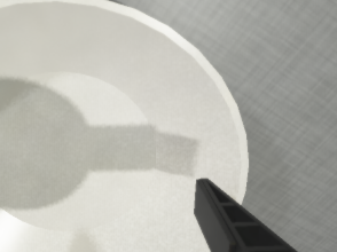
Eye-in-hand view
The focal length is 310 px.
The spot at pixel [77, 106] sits 13.6 cm from the camera.
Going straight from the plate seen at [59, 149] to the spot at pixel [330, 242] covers 15.9 cm.
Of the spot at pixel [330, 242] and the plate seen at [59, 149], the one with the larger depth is the spot at pixel [330, 242].
